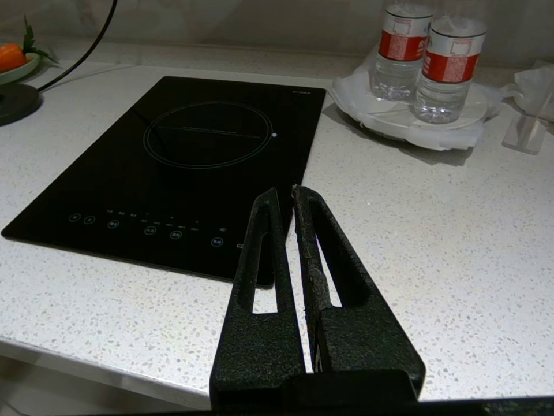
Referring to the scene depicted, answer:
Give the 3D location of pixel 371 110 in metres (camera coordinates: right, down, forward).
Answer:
(0.133, -0.137, 0.529)

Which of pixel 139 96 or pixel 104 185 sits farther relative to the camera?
pixel 139 96

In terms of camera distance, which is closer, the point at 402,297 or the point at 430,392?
the point at 430,392

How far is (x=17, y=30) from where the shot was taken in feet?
2.52

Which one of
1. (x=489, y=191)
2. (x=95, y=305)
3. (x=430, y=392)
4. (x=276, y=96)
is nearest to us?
(x=430, y=392)

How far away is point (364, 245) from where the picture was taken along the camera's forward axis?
1.275 ft

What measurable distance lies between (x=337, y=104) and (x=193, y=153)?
0.23 metres

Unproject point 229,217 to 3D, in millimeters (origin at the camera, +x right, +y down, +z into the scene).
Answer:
(-53, 11, 411)

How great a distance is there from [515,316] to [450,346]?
0.07 m

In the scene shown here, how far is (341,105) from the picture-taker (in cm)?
55.0

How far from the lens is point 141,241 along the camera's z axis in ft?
1.26

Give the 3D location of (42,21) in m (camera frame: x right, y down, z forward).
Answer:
(-0.487, -0.387, 0.747)

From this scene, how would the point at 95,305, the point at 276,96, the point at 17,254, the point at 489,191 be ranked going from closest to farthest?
the point at 95,305, the point at 17,254, the point at 489,191, the point at 276,96

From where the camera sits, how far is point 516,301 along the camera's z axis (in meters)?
0.34

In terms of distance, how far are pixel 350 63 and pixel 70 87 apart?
1.698 feet

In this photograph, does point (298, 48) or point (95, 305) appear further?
point (298, 48)

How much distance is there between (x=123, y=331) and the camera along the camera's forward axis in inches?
12.40

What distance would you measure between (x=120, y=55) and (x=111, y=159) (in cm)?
36.4

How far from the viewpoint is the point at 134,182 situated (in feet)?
1.51

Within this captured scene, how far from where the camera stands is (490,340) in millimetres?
313

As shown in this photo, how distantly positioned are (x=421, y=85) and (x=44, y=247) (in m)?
0.50

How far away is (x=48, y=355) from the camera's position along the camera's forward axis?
304 millimetres

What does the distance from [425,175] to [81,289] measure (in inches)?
16.36
